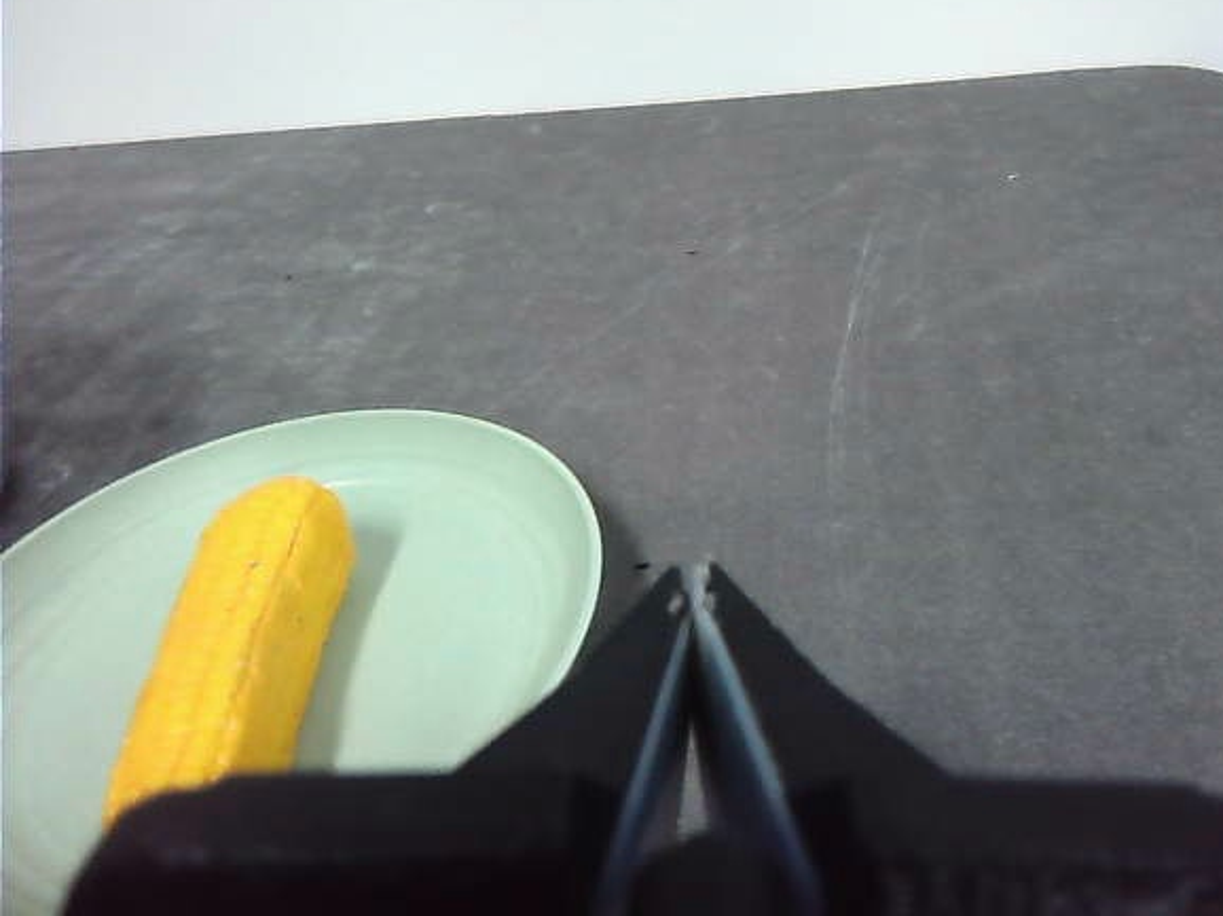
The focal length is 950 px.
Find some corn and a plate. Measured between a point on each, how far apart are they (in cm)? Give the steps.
Corn: at (223, 699), depth ≈ 23.5 cm
Plate: at (477, 576), depth ≈ 31.3 cm
Gap in the image plane ≈ 4.7 cm
Depth gap = 31.3 - 23.5 = 7.8 cm
Straight-line distance = √(gap in the image plane² + depth gap²) = √(4.7² + 7.8²) = 9.1 cm
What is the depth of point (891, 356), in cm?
41.2
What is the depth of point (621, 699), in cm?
9.1
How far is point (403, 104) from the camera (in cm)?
77.1
